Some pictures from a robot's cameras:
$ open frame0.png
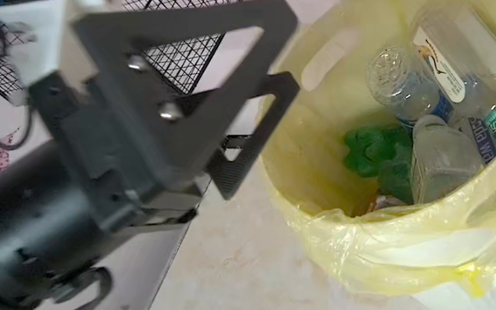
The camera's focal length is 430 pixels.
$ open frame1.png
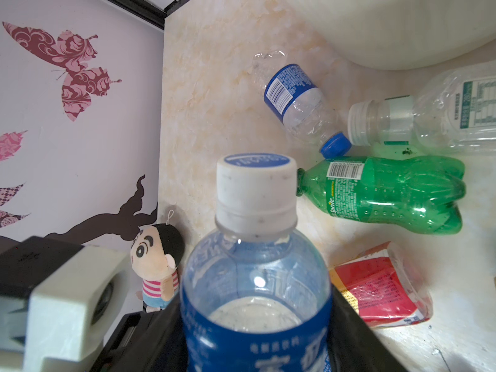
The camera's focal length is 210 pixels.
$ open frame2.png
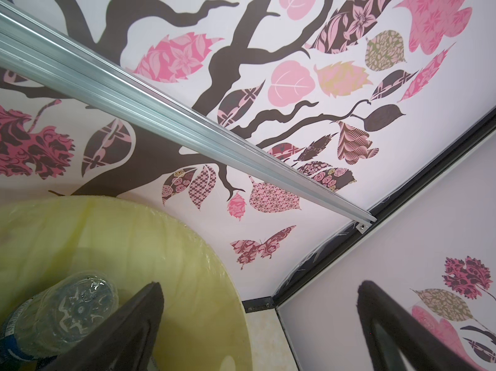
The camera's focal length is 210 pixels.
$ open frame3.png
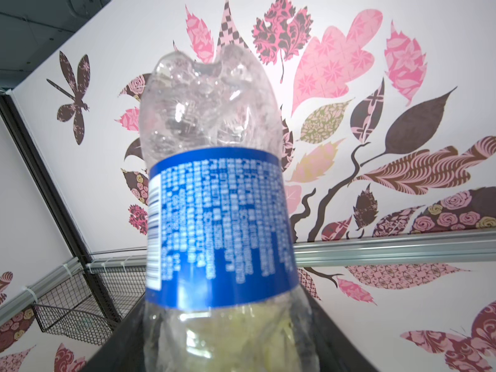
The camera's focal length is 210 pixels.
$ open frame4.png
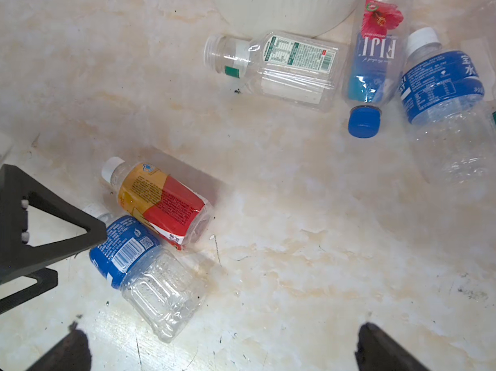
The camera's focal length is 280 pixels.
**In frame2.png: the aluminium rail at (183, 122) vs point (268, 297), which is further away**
point (268, 297)

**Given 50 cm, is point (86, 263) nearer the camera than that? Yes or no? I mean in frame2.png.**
yes

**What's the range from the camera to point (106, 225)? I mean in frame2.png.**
25.2 cm

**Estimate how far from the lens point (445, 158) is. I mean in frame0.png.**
32.6 cm

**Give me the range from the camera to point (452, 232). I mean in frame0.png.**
27.6 cm

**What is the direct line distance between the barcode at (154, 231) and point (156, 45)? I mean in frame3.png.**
42.0 cm

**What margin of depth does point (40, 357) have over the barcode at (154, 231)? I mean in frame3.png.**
46.7 cm

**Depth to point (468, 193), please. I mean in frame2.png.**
48.6 cm

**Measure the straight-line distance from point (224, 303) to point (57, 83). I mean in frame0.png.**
59.4 cm

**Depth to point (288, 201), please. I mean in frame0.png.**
33.8 cm

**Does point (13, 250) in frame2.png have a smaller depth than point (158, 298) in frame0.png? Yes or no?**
yes

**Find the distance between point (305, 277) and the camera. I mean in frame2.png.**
71.5 cm

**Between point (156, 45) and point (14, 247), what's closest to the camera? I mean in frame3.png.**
point (156, 45)

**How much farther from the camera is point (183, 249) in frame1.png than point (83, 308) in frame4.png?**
16.8 cm

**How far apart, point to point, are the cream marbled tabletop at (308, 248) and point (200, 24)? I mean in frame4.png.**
32.3 cm

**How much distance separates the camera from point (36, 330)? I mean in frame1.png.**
8.1 cm

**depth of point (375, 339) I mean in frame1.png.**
6.3 cm

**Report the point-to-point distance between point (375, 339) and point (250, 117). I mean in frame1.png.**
31.7 cm

